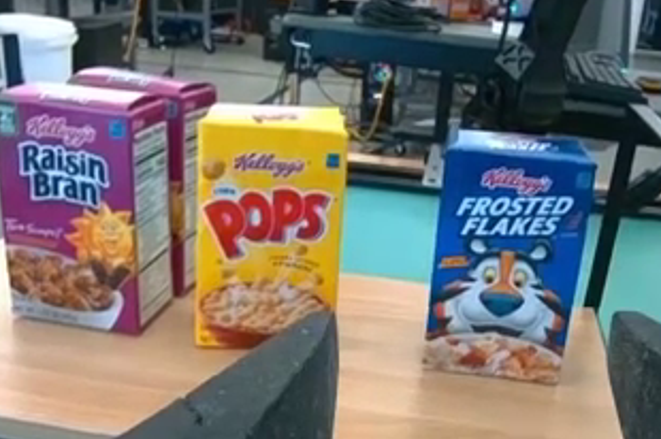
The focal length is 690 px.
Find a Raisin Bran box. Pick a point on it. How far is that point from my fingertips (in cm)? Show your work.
Where the fingertips would meet: pixel (477, 341), depth ≈ 11.0 cm
Raisin Bran box: pixel (75, 212), depth ≈ 34.8 cm
Forward = object depth - fingertip depth = 34.8 - 11.0 = 23.8 cm
Right of the fingertips ≈ -18.1 cm
Down from the fingertips ≈ -2.4 cm
Straight-line distance = √(forward² + right² + down²) = √(23.8² + (-18.1)² + (-2.4)²) = 30.0 cm
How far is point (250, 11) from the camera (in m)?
3.674
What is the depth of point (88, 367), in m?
0.336
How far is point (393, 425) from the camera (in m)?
0.308
